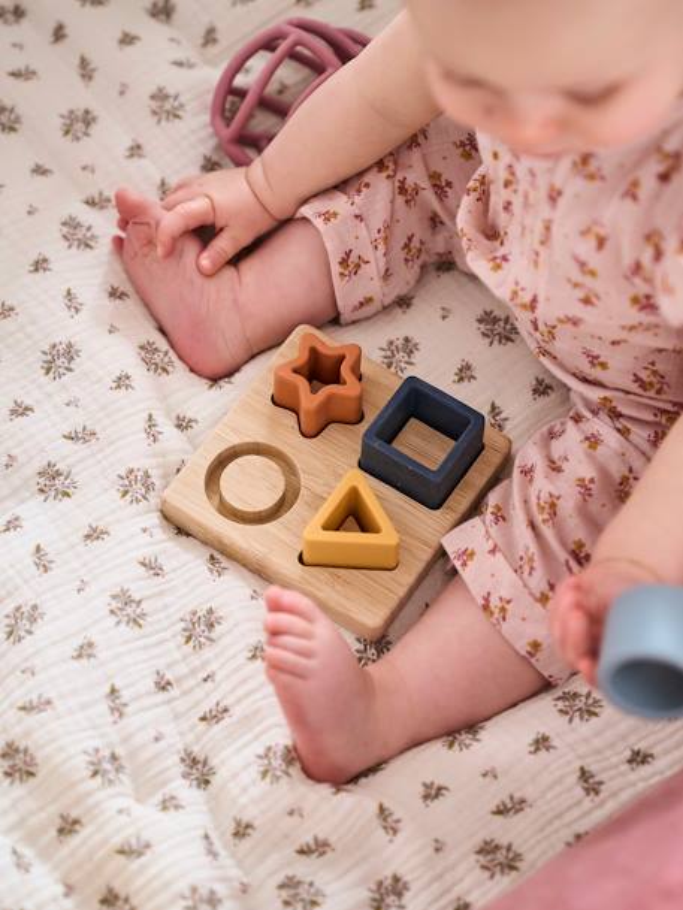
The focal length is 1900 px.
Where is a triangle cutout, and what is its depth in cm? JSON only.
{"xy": [347, 540], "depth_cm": 98.3}
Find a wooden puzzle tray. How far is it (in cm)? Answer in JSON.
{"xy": [299, 478], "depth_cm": 103.1}
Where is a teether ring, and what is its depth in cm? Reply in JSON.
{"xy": [283, 48], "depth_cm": 114.2}
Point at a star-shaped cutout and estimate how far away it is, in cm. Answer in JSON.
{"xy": [320, 384], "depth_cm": 107.0}
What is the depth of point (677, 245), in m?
0.883
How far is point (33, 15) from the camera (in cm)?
118.5
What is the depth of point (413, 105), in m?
1.025
